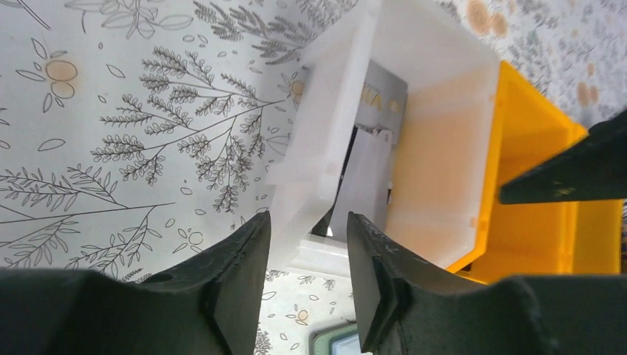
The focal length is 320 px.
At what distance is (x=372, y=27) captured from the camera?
16.8 cm

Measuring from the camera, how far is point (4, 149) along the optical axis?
152 mm

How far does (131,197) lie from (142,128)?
0.040 m

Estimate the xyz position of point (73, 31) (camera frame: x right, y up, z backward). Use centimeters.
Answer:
(-12.9, 8.0, -16.8)

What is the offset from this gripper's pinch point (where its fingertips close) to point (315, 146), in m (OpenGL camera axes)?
(0.002, 0.037, -0.017)

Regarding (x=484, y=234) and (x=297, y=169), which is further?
(x=484, y=234)

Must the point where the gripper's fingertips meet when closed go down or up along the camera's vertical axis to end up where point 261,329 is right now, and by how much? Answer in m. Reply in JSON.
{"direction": "down", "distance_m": 0.080}

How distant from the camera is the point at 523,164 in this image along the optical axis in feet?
0.976

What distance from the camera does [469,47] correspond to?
21.3 cm

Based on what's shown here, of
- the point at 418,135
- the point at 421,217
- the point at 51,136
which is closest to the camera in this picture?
the point at 51,136

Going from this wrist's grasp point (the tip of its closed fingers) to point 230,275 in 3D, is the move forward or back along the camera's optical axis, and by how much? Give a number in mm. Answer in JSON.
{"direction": "back", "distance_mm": 74}

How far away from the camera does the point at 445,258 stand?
208 millimetres

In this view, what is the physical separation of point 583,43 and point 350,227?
581 millimetres

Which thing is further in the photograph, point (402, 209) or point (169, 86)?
point (402, 209)

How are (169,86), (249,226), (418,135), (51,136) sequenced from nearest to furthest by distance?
(249,226) < (51,136) < (169,86) < (418,135)

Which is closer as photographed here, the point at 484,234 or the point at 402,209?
the point at 484,234

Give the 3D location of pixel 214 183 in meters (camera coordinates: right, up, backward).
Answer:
(-0.063, -0.002, -0.200)

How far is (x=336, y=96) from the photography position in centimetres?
16.4

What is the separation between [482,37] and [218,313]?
1.320 feet

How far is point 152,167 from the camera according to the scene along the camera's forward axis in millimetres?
183

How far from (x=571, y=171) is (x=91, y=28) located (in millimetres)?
259

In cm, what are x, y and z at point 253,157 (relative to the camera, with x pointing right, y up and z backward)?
(-4.2, 1.6, -21.4)

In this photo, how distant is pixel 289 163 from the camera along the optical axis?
20.0 centimetres

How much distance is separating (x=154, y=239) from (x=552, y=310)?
7.54 inches

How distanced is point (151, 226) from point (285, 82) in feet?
0.427

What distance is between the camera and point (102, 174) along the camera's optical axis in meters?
0.171

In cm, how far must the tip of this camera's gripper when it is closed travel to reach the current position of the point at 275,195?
6.9
